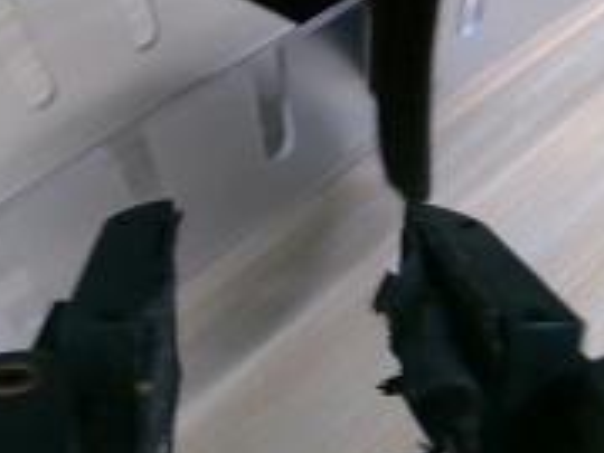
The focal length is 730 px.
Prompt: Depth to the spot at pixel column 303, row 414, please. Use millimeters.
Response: 197 mm

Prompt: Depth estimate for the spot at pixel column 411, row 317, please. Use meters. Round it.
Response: 0.10 m

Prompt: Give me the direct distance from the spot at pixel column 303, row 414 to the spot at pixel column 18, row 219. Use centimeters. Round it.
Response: 9 cm

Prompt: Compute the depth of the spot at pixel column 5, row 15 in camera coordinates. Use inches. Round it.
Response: 7 in

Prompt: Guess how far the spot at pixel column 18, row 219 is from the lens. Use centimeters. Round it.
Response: 15 cm

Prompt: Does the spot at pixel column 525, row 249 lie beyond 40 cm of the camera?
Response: No

